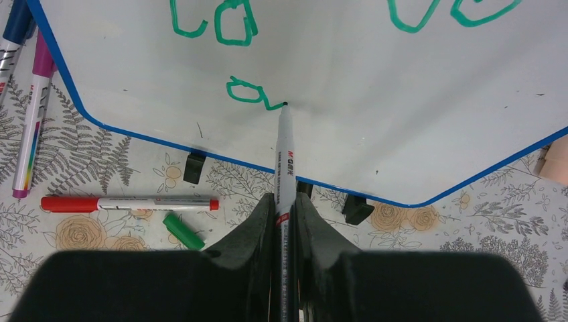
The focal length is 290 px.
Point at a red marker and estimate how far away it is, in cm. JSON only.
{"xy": [53, 204], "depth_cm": 23.4}
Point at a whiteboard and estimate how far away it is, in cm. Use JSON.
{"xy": [420, 83], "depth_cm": 16.0}
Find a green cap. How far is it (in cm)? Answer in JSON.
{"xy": [176, 227], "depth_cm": 25.6}
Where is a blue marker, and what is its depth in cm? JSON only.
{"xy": [18, 30], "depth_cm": 21.4}
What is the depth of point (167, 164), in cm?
25.5
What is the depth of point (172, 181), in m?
0.258
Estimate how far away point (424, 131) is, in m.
0.187
